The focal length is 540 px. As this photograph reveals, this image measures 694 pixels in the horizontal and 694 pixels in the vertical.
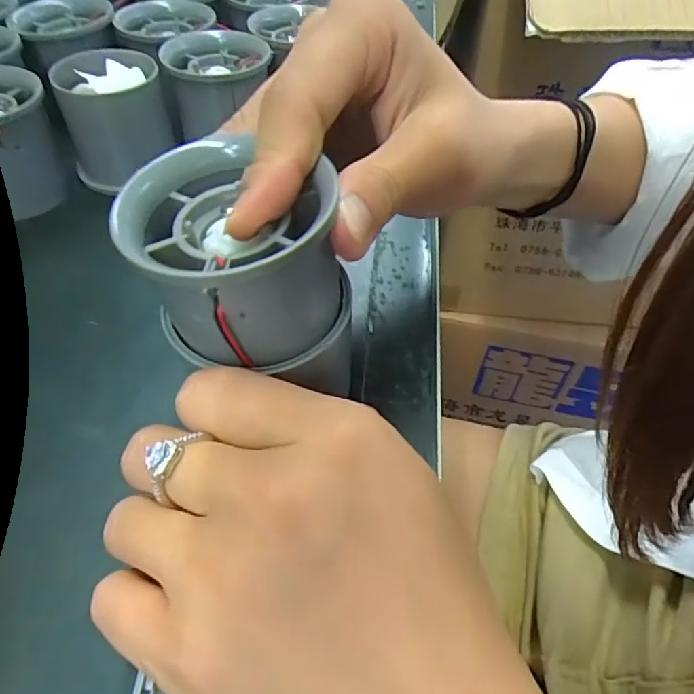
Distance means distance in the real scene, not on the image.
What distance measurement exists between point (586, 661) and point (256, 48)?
37.2 centimetres

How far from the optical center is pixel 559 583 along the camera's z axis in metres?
0.31

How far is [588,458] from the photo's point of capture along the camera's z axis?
350 millimetres

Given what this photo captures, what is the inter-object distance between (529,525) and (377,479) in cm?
25.9

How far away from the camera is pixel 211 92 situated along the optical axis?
0.890 feet

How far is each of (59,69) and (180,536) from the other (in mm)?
249

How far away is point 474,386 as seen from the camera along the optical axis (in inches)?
29.66

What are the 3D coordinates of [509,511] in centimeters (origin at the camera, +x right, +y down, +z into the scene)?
(10.4, 10.5, 34.4)

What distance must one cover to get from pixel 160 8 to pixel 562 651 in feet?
1.40

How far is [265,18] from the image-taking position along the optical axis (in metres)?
0.32

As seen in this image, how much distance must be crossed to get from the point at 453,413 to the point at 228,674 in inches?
28.48

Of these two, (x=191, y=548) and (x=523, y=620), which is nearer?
(x=191, y=548)

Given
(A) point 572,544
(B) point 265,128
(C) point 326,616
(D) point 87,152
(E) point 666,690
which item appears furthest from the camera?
(A) point 572,544

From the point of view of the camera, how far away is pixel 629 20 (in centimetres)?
27.9

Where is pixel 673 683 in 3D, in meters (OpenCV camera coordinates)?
(0.140, 0.144, 0.231)

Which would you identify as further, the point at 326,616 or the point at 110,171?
the point at 110,171

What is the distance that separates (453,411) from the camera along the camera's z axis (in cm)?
80.0

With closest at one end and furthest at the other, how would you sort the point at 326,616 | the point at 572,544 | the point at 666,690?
1. the point at 326,616
2. the point at 666,690
3. the point at 572,544

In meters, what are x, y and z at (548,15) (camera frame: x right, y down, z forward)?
(0.106, -0.174, 0.283)

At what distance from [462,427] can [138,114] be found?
31.5 cm

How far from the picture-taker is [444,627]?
0.11 metres

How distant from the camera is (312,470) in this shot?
116 millimetres

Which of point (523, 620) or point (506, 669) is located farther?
point (523, 620)
